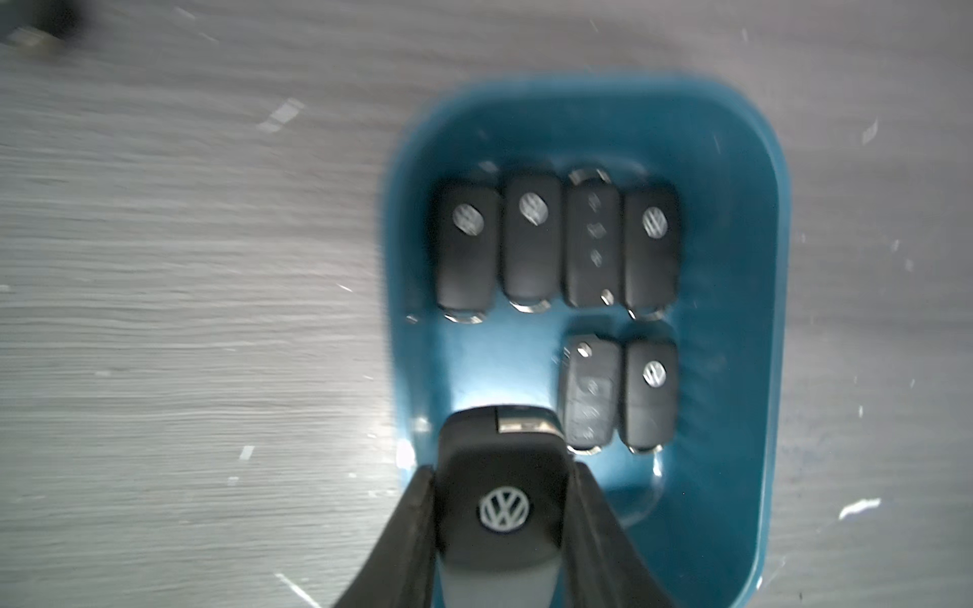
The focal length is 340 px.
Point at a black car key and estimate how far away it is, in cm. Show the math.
Position in the image: (650, 402)
Opposite edges: (646, 449), (654, 341)
Span in pixels = sqrt((654 - 646)**2 + (449 - 341)**2) = 108 px
Physical span ~ 5.9 cm
Distance = focal length * physical span / span in pixels = 340 * 5.9 / 108 = 18.6 cm
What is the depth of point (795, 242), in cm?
21.5
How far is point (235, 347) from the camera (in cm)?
18.4
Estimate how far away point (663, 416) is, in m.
0.189
